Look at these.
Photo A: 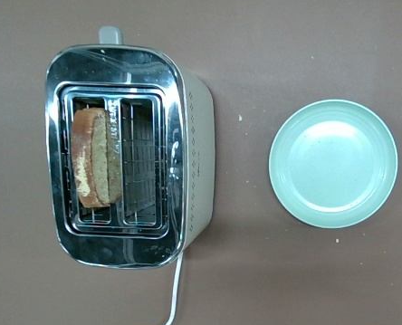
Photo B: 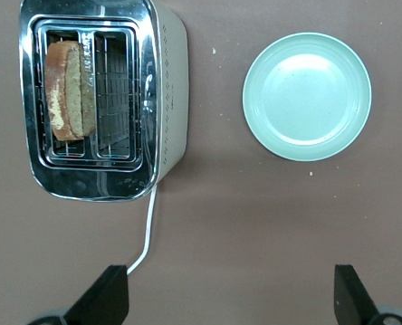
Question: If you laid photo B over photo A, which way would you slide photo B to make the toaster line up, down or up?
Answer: down

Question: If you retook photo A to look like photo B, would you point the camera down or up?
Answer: down

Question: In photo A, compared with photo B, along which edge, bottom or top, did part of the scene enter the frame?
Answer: top

